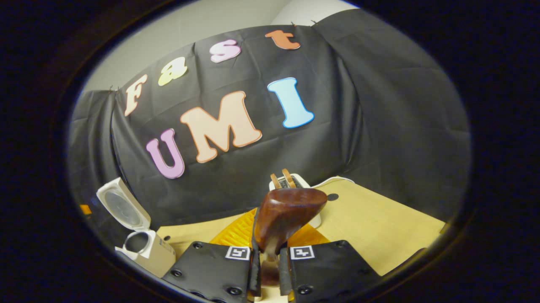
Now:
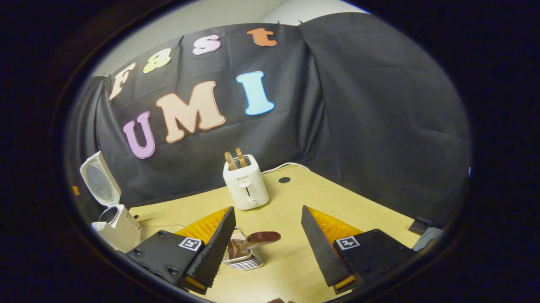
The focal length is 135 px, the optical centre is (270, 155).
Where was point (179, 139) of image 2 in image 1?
[212, 159]
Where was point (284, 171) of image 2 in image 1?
[330, 186]
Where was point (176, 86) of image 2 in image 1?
[200, 99]
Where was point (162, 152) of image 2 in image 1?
[193, 171]
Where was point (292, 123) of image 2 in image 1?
[334, 133]
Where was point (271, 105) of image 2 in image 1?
[311, 115]
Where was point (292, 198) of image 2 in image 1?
[344, 217]
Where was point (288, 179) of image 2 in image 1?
[336, 196]
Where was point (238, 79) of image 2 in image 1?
[269, 87]
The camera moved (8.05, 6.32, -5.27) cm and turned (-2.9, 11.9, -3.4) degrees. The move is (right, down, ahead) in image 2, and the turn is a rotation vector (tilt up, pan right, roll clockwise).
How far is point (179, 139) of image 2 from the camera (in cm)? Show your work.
Same point in image 1: (212, 159)
Lens distortion: too large to triangulate
Depth by eye ≈ 62.7 cm
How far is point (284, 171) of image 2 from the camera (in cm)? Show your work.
Same point in image 1: (330, 186)
Lens distortion: too large to triangulate
Depth by eye ≈ 71.8 cm
